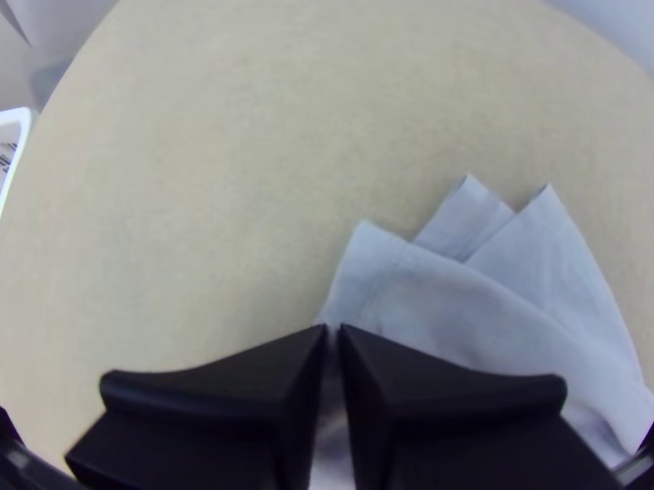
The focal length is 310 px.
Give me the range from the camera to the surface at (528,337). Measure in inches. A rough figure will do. Roughly 5 inches from the viewpoint.
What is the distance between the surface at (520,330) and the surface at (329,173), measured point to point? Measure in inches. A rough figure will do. About 4 inches apart.
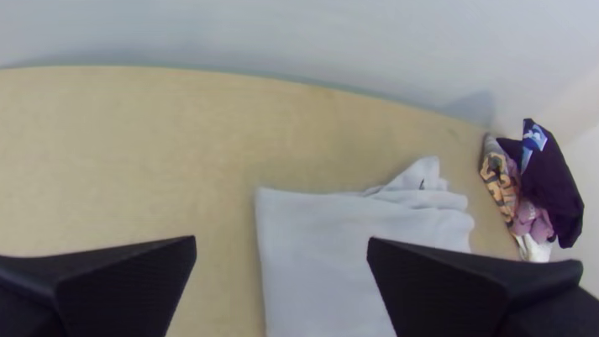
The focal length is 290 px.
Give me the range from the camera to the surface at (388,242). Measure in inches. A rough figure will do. Roughly 4 inches from the viewpoint.
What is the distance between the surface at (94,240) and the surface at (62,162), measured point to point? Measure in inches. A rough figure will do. About 4 inches apart.
